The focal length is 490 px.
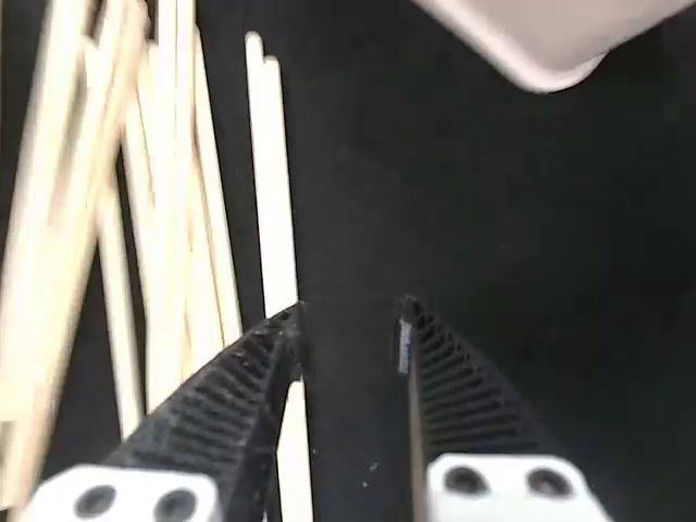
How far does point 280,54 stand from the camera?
179 millimetres

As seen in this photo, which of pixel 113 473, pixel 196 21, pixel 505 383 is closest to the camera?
pixel 113 473

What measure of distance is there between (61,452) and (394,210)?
0.153 meters

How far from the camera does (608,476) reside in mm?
193

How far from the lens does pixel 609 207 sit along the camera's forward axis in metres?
0.187

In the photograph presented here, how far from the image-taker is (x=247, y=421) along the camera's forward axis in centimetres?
9.3

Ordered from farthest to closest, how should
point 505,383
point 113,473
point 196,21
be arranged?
point 196,21
point 505,383
point 113,473

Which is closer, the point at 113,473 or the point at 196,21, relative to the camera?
the point at 113,473

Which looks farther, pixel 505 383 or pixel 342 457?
pixel 342 457

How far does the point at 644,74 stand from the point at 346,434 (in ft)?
0.575

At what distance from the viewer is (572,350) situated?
19.0 centimetres

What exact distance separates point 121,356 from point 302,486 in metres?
0.083

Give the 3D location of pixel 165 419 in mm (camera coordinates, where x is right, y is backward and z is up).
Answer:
(-33, -92, -31)

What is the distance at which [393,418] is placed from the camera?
0.189m

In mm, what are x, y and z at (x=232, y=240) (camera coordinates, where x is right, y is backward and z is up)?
(-40, -182, 5)

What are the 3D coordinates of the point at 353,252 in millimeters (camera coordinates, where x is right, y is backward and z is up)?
(5, -184, 0)

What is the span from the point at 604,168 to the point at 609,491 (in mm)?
126

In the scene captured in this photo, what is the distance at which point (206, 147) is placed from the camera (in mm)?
179

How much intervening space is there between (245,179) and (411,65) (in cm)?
7.4

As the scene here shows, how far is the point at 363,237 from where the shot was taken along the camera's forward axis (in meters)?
0.184

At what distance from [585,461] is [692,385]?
51mm

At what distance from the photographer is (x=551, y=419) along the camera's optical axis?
0.628 ft

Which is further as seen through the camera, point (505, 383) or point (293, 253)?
point (293, 253)
